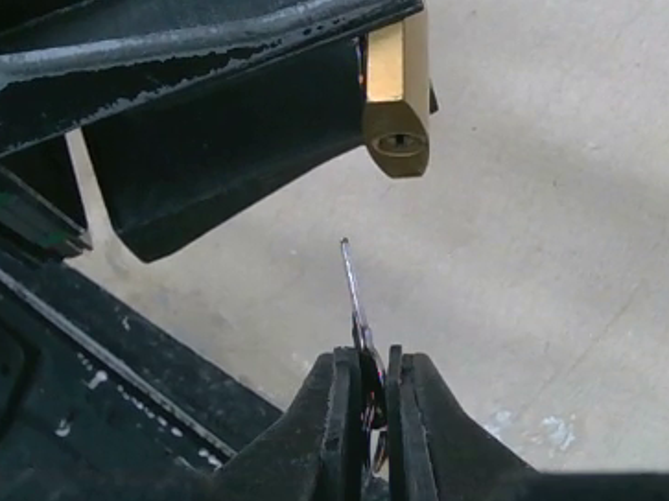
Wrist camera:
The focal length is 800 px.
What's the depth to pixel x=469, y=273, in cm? 31.2 centimetres.
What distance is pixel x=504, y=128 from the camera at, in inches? 12.2 inches.
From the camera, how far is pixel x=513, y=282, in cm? 30.3 centimetres.
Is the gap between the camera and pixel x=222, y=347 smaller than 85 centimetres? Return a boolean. True
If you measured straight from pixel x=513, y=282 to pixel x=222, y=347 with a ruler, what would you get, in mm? 138 millimetres.
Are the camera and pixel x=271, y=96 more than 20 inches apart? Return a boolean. False
